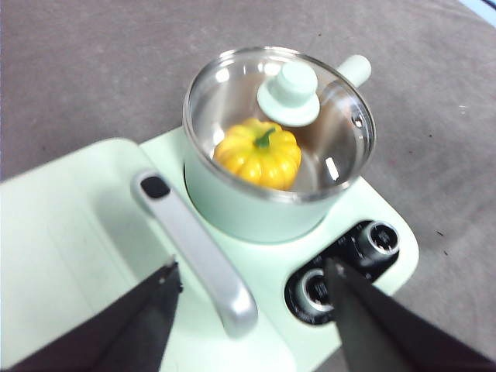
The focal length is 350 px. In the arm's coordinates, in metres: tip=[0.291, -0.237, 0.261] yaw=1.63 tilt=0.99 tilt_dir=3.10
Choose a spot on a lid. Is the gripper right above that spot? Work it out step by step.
Lid: pixel (288, 93)
Spot straight below the gripper: (226, 354)
Offset right in the picture ≈ 0.030 m
Offset up in the picture ≈ 0.151 m
Picture right, in the arm's axes = (cos(yaw), sin(yaw)) = (cos(1.63), sin(1.63)) = (-0.059, 0.998)
Picture up, in the arm's axes = (-sin(yaw), cos(yaw)) = (-0.998, -0.059)
Move = offset right · picture right + offset up · picture up = 0.030 · (-0.059, 0.998) + 0.151 · (-0.998, -0.059) = (-0.152, 0.021) m
New position = tip + move = (0.291, -0.237) + (-0.152, 0.021) = (0.139, -0.216) m
Distance to move = √((-0.152)² + 0.021²) = 0.153 m
Lined up (within 0.02 m)? 0.153 ≥ 0.02, so no
